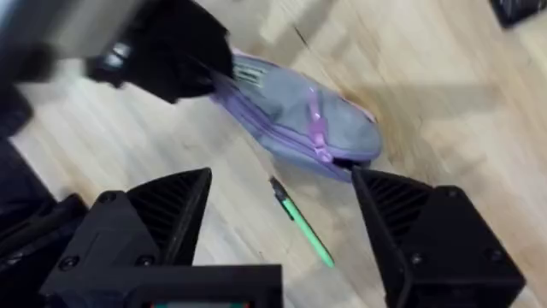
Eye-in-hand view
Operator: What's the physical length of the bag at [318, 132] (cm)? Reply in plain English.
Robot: I make the bag at [318, 132] about 18.2 cm.
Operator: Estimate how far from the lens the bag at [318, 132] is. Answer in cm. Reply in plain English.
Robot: Somewhere near 31.2 cm.
